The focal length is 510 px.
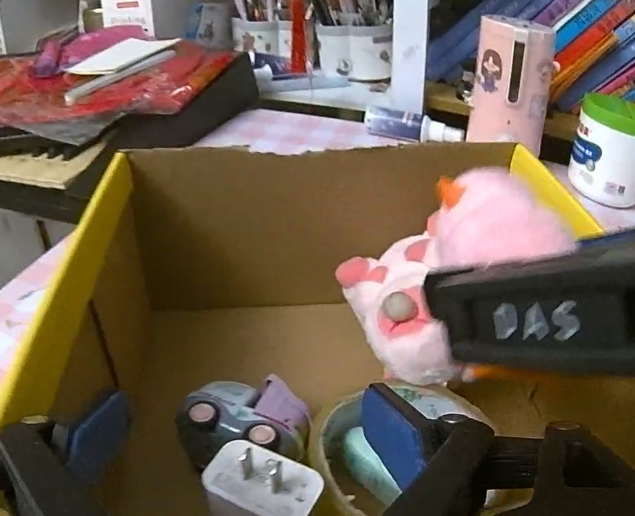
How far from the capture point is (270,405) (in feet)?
0.761

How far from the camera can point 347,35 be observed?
0.758 meters

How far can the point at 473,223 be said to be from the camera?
0.171 meters

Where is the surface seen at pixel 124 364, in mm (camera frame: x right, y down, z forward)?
(-102, 57, 254)

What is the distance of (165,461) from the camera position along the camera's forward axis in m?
0.239

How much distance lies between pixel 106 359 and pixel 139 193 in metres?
0.104

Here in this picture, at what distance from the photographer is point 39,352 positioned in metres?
0.149

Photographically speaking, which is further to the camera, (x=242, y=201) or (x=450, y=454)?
(x=242, y=201)

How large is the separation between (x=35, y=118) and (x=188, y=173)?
1.159 feet

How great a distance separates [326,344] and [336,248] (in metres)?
0.060

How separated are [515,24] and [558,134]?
18.3cm

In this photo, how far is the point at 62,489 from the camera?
0.067 metres

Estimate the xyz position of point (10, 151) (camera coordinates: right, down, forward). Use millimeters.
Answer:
(-366, -133, 526)

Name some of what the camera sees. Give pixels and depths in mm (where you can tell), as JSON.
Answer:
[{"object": "yellow-rimmed cardboard box", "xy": [108, 203], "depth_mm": 235}, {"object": "pink pig plush", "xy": [388, 319], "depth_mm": 245}, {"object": "teal clip", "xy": [364, 463]}, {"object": "tape roll", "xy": [330, 425], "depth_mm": 223}, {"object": "white plug adapter", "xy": [263, 483], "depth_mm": 181}, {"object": "toy car", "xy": [237, 418], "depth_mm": 217}]

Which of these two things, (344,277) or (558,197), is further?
(344,277)

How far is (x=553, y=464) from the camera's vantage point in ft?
0.259

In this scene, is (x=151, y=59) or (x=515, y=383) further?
(x=151, y=59)

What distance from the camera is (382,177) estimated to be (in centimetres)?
29.4
